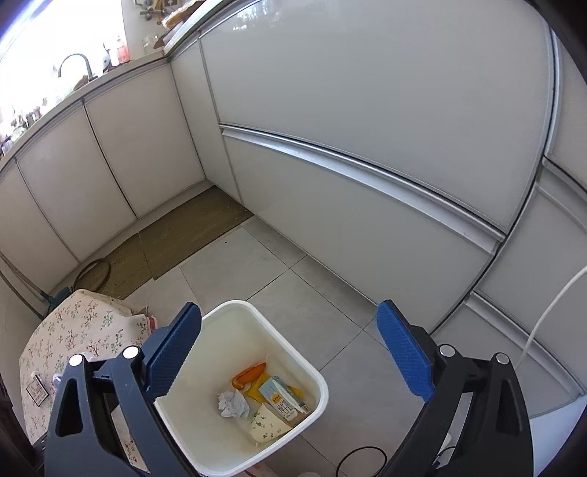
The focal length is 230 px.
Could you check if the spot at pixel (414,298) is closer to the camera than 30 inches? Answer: yes
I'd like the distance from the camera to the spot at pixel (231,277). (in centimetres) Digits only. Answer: 71.1
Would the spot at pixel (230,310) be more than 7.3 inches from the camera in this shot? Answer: yes
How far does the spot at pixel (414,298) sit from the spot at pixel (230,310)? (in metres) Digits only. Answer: 0.327
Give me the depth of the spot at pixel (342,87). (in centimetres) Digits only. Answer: 24.8
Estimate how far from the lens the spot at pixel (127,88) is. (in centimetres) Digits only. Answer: 56.5
